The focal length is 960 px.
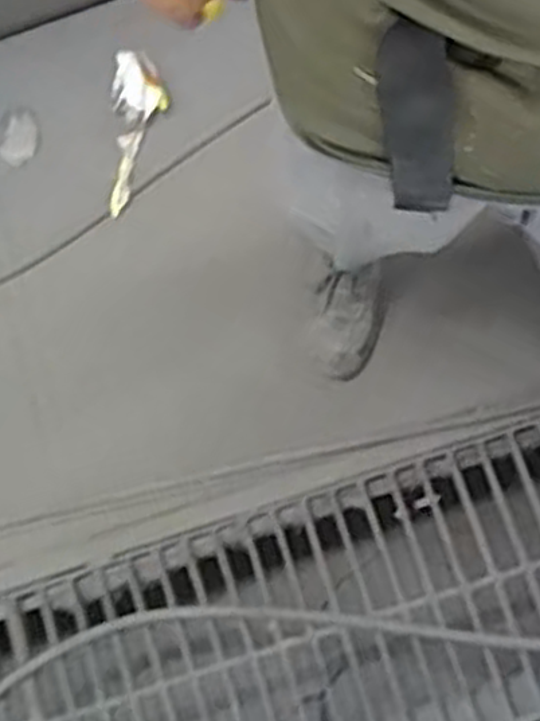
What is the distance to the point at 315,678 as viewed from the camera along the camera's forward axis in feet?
4.960

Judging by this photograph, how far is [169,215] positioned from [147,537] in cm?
46.1

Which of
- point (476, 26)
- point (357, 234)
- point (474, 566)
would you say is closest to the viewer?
point (476, 26)

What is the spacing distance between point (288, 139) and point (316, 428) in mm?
418

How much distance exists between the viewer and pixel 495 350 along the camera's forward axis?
1393mm

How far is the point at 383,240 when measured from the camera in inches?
25.68

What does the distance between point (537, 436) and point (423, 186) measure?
0.924 metres

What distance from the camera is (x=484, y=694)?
1.381 meters

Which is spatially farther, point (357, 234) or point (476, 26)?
point (357, 234)

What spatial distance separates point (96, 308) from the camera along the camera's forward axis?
1426 mm

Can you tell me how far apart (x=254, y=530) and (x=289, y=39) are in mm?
994

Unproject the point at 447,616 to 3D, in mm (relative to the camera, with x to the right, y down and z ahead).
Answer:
(236, 332, 1376)

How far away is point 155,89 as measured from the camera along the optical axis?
4.602 feet

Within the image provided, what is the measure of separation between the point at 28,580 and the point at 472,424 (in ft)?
2.165

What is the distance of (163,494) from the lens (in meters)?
1.410

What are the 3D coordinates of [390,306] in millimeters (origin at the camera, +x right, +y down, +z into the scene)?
(173, -83, 1405)

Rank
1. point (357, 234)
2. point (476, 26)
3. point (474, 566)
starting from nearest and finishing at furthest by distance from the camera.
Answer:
1. point (476, 26)
2. point (357, 234)
3. point (474, 566)

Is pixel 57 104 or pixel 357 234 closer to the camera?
pixel 357 234

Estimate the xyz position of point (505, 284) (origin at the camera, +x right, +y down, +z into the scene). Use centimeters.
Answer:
(33.5, -11.3, 138.9)

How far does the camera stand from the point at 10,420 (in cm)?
141.1

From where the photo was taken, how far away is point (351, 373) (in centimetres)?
137.0

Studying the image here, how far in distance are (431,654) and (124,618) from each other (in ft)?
1.413
